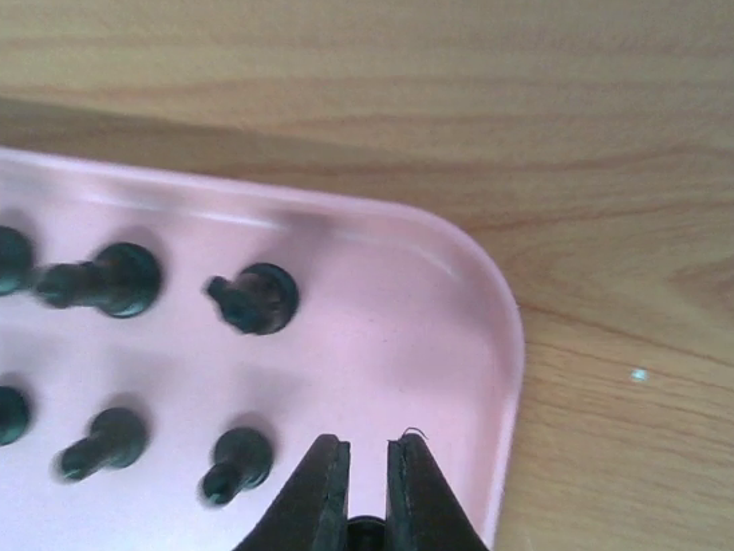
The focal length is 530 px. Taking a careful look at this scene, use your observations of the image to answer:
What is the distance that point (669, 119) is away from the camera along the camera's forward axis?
12.7 cm

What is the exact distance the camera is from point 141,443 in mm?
135

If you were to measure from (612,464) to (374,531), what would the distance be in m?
0.077

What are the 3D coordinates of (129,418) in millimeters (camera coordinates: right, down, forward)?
(-62, 37, 135)

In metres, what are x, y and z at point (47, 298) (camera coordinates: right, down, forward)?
(-0.065, 0.005, 0.106)

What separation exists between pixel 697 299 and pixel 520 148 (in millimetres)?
57

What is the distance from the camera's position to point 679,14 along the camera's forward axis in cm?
12.6

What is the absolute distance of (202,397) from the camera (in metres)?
0.136

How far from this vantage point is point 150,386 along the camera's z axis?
0.137 m

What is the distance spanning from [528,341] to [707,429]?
0.049 meters

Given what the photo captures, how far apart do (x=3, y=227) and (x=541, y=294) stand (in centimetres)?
14.0

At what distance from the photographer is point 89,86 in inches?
5.51

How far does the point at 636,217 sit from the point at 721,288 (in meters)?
0.027

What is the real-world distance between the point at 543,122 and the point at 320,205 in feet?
0.194

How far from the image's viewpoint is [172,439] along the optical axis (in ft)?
0.450

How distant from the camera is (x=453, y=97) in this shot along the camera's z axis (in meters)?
0.132

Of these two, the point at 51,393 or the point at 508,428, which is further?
the point at 51,393

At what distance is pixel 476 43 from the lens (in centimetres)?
13.1

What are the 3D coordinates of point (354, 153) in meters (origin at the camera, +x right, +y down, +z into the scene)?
(-0.003, -0.031, 0.134)
